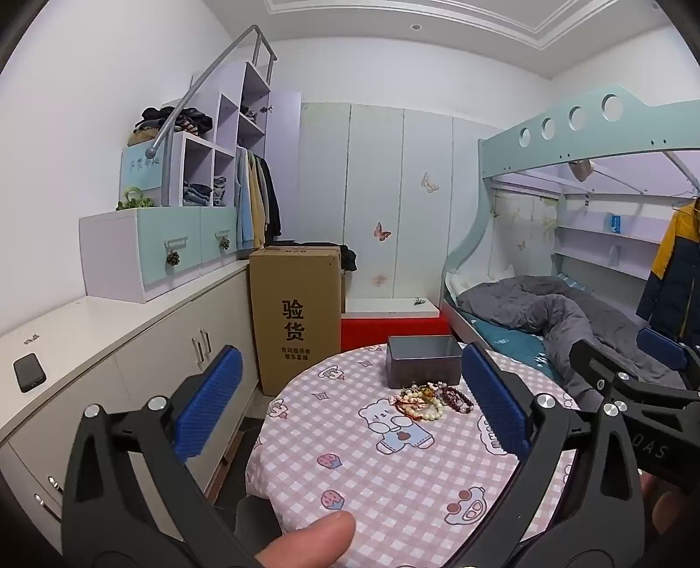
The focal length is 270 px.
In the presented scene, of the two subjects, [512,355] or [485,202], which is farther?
[485,202]

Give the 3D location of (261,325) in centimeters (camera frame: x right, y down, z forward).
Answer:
(-46.0, 28.3, 130.9)

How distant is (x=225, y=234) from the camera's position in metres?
1.206

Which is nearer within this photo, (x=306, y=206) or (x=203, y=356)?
(x=203, y=356)

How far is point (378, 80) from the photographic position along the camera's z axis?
170.5 cm

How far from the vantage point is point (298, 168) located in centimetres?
182.7

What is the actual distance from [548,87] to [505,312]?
7.643 ft

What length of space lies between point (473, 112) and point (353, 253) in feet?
4.968

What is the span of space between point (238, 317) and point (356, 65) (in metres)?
1.974

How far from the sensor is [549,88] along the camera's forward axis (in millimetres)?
1665

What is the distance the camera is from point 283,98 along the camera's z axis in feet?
5.338

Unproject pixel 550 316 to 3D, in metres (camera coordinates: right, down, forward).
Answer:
(1.030, 0.245, 1.112)

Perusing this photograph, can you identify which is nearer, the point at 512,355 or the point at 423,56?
the point at 512,355

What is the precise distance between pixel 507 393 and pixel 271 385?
1532 mm

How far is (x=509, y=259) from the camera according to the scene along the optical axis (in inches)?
77.99

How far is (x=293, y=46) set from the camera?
1.616 metres

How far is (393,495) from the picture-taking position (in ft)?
0.778

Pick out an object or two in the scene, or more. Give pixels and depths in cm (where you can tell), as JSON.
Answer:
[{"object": "tall cardboard box", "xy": [295, 315], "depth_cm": 130.1}, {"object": "dark red bead bracelet", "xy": [456, 399]}]
